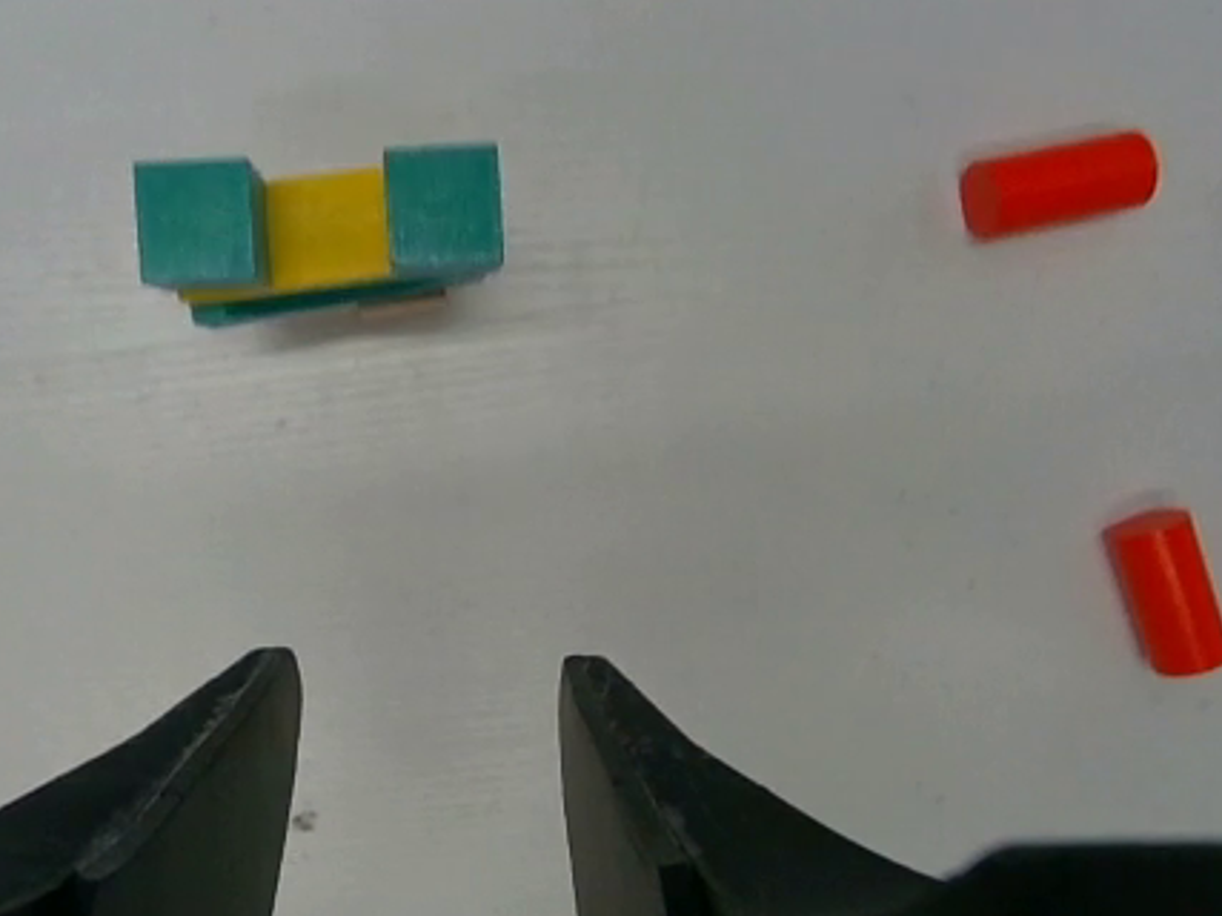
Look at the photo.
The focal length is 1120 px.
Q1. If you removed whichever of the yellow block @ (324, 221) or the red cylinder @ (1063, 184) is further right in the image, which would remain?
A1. The yellow block.

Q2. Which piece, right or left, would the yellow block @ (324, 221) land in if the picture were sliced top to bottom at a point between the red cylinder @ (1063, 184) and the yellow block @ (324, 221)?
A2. Left.

